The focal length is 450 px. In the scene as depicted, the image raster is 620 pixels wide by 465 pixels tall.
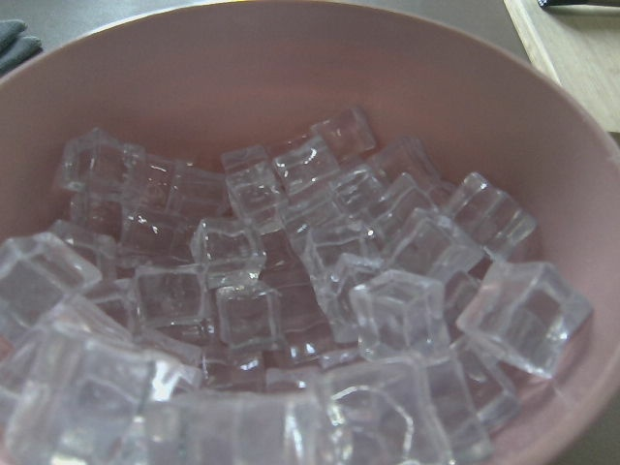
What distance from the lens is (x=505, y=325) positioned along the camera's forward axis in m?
0.118

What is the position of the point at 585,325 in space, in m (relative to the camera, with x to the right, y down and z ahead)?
(0.072, 0.024, 0.118)

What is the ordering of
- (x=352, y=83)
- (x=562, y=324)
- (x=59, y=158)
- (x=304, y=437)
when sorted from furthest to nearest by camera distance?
(x=352, y=83)
(x=59, y=158)
(x=562, y=324)
(x=304, y=437)

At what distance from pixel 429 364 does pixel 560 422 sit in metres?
0.029

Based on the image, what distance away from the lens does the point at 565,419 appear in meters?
0.096

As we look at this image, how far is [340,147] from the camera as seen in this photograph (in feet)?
0.735

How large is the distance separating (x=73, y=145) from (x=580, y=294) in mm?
193

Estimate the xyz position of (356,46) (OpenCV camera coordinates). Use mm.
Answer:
(21, -86, 207)

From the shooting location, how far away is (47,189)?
18.8 centimetres

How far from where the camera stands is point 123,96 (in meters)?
0.202

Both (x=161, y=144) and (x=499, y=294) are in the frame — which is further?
(x=161, y=144)

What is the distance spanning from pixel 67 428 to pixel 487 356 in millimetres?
102

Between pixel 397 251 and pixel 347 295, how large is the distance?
2.7 centimetres

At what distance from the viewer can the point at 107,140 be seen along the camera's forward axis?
0.195 metres

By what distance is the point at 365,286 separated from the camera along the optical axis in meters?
0.145

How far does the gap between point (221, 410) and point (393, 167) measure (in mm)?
148

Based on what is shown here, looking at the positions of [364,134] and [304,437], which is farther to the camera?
[364,134]

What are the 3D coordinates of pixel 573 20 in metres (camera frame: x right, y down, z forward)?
(0.217, -0.177, 0.370)

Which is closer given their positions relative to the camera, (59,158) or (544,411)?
(544,411)

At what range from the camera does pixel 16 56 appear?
346 millimetres

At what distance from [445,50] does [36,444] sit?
0.193m

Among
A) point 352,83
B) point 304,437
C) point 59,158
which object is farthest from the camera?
point 352,83

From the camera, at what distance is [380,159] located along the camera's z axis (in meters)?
0.216
